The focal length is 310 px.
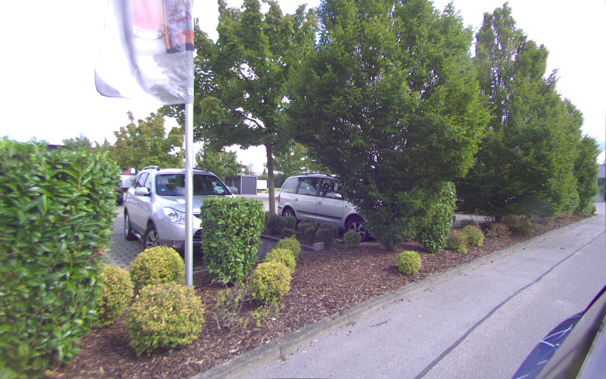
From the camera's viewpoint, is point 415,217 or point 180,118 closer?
point 415,217

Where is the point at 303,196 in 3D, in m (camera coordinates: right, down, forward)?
(0.15, 0.31, 9.51)

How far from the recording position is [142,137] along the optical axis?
55.3 ft

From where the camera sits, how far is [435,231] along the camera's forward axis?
6.08 m

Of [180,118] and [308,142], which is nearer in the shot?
[308,142]

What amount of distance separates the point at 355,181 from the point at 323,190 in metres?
3.81

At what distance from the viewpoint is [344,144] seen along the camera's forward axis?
5.03 meters

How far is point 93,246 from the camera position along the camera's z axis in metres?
6.87

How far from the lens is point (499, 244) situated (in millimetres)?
7456

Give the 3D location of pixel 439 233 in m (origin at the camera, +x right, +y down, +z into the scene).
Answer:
(2.73, 0.89, 6.09)

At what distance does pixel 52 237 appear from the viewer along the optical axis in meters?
7.72

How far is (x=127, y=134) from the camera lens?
18.1 meters

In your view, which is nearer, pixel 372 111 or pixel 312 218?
pixel 372 111

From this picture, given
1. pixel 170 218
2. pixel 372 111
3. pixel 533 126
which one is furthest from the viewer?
pixel 533 126

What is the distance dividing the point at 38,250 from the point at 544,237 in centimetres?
1282

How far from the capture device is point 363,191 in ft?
17.7

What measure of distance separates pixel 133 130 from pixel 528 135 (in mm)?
19366

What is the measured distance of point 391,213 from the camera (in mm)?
5363

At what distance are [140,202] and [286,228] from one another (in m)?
3.97

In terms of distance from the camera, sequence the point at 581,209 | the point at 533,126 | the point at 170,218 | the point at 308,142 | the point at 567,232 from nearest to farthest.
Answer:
the point at 170,218 → the point at 308,142 → the point at 533,126 → the point at 567,232 → the point at 581,209

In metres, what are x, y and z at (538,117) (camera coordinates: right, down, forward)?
(6.30, -1.72, 8.25)

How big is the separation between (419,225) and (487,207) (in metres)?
5.14

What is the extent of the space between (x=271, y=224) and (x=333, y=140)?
12.8 feet
